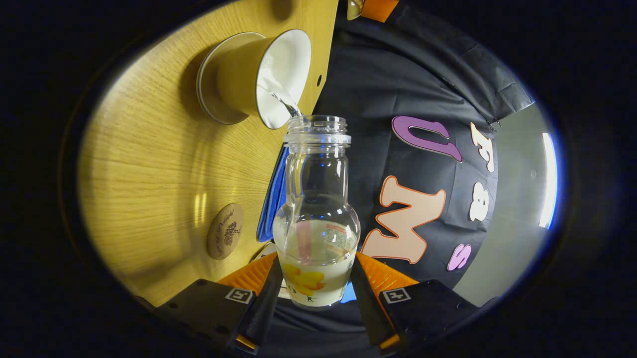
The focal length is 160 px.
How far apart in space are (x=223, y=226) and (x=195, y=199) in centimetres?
6.8

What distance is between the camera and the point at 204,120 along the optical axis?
0.342ft

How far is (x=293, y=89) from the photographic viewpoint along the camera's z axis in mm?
142

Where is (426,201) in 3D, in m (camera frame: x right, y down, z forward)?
(0.450, 0.086, 0.561)

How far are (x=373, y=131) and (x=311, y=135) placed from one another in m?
0.634

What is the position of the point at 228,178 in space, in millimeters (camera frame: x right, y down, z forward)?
(-119, -7, 182)

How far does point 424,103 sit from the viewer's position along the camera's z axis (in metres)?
0.648

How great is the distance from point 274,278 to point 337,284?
49 mm

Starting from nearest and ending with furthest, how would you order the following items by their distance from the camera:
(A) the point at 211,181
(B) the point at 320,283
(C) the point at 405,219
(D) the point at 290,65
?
(B) the point at 320,283 < (D) the point at 290,65 < (A) the point at 211,181 < (C) the point at 405,219

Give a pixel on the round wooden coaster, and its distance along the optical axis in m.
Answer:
[225,231], 0.178 m

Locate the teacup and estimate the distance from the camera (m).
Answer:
(268, 74), 0.120 m

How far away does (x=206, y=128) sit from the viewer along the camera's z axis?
11.3cm

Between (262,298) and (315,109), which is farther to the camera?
(315,109)

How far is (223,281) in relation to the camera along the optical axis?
0.240ft

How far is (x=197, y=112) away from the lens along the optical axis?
0.090 meters

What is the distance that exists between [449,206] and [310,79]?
84.2 centimetres

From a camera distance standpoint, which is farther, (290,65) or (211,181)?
(211,181)

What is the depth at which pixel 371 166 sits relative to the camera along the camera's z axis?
60.2 centimetres

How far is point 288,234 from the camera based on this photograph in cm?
9.4

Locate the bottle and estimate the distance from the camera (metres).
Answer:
(318, 213), 0.093 metres
